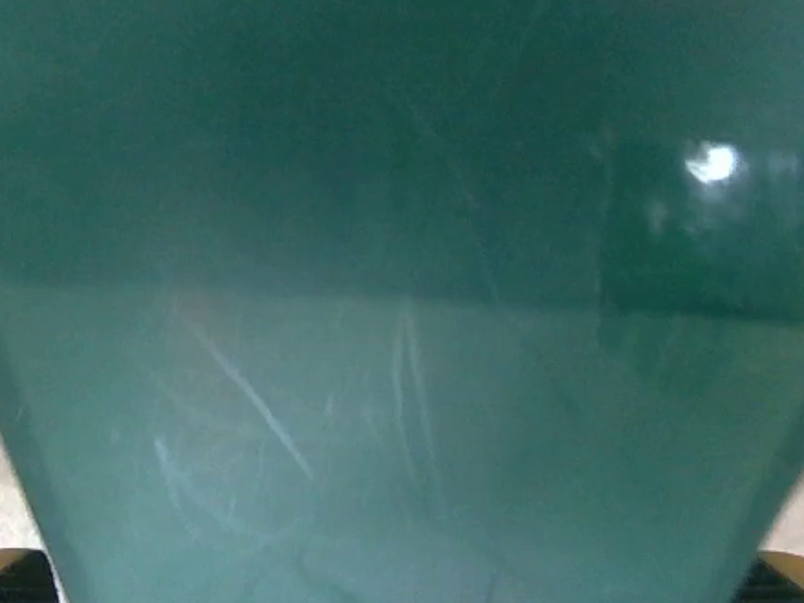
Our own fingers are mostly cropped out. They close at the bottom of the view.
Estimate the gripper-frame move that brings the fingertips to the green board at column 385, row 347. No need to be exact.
left: 0 inches; up: 1 inch; forward: 1 inch
